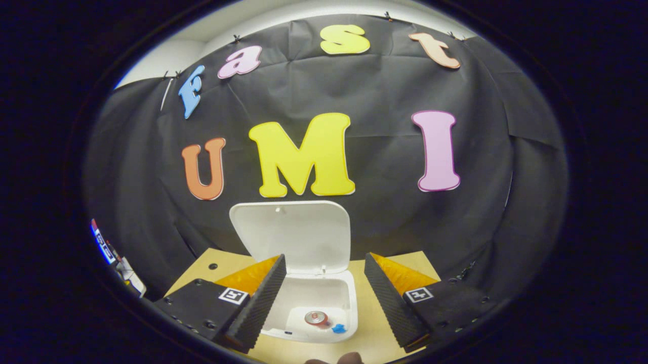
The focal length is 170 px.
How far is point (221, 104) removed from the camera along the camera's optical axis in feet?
1.615

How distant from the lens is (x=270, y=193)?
1.844 feet

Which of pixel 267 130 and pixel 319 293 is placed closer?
pixel 319 293

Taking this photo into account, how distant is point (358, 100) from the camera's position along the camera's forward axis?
1.458 ft

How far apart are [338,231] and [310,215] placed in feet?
0.170

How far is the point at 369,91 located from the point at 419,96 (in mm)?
179

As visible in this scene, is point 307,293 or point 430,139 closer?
point 307,293

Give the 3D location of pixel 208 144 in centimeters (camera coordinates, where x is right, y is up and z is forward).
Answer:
(-50.6, 21.5, 54.3)

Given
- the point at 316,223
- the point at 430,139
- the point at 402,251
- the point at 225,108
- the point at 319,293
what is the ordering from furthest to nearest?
the point at 402,251, the point at 225,108, the point at 430,139, the point at 319,293, the point at 316,223

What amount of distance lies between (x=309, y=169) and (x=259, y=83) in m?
0.440

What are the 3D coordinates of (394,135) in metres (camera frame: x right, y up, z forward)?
(0.218, 0.189, 0.452)

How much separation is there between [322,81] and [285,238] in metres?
0.552

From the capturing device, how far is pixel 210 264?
57.1 centimetres

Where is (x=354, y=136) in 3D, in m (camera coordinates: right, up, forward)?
(0.092, 0.181, 0.476)

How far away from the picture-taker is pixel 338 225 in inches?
9.04

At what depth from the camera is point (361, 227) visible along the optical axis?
553 mm

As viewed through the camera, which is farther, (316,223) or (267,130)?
(267,130)

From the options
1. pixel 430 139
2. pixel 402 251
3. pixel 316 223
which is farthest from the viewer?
pixel 402 251

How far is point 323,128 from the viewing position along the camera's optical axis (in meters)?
0.479

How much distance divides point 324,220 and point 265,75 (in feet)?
2.082

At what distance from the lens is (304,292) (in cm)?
30.5

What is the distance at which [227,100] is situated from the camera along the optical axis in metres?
0.485

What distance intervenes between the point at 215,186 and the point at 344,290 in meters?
0.650
